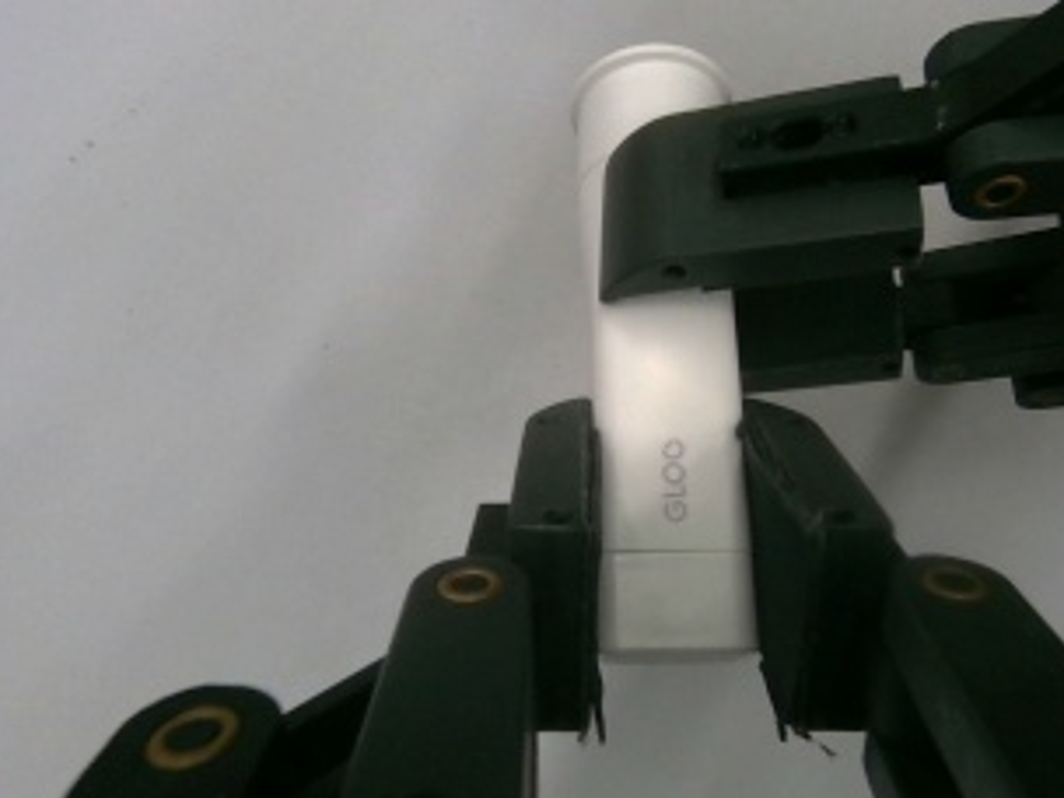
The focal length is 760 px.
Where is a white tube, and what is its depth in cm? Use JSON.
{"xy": [673, 519], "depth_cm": 9.0}
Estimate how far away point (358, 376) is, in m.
0.197
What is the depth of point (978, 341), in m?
0.123
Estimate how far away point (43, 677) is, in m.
0.175
